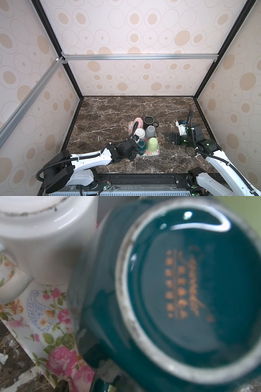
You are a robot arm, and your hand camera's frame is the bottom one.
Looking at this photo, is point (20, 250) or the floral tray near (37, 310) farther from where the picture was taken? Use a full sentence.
For point (20, 250) versus the floral tray near (37, 310), the deeper object is the floral tray near (37, 310).

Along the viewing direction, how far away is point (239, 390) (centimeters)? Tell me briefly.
The camera is separated from point (239, 390) by 17.9cm.

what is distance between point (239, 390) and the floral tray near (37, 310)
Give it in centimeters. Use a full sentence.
The real-world distance between point (239, 390) and the floral tray near (37, 310) is approximately 22.5cm.

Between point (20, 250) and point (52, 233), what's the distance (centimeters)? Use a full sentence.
The segment joining point (20, 250) and point (52, 233) has a length of 2.3cm.

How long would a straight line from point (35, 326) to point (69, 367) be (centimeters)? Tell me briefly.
Measured in 3D, the distance from point (35, 326) to point (69, 367) is 5.0cm.

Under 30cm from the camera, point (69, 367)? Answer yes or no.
yes

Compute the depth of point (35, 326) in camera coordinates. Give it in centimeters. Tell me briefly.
In this image, the depth of point (35, 326) is roughly 12.3cm.

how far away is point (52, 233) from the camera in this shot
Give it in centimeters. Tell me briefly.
Point (52, 233) appears at a camera distance of 7.2cm.

